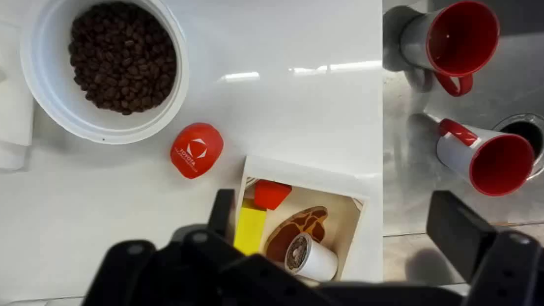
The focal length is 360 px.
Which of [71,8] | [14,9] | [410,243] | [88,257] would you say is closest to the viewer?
[71,8]

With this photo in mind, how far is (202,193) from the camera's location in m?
0.428

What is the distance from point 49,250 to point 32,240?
0.024 metres

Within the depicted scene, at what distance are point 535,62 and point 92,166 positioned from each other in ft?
2.972

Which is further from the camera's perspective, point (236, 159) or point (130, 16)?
point (236, 159)

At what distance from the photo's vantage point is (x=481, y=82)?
81.5 centimetres

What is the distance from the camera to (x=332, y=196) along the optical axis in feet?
1.390

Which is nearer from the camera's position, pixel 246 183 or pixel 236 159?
pixel 246 183

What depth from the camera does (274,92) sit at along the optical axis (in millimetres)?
398

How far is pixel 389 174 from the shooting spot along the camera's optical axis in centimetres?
87.2

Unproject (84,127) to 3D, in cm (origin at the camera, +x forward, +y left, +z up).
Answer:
(35.0, 18.4, 2.5)

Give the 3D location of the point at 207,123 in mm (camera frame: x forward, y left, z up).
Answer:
(405, 73, 34)

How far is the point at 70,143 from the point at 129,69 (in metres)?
0.121

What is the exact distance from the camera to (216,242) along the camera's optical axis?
11.2 centimetres

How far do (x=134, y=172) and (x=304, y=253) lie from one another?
217 mm

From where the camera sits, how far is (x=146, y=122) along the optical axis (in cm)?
36.3

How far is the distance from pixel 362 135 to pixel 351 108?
35 mm

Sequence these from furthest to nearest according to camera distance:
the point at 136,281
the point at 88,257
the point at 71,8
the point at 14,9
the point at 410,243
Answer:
the point at 410,243
the point at 88,257
the point at 14,9
the point at 71,8
the point at 136,281

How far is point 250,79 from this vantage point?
0.393m

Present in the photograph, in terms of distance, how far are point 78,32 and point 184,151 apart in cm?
15.9

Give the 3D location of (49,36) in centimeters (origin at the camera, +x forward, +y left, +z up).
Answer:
(34.0, 21.1, 11.1)

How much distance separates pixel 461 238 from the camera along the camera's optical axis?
5.28 inches
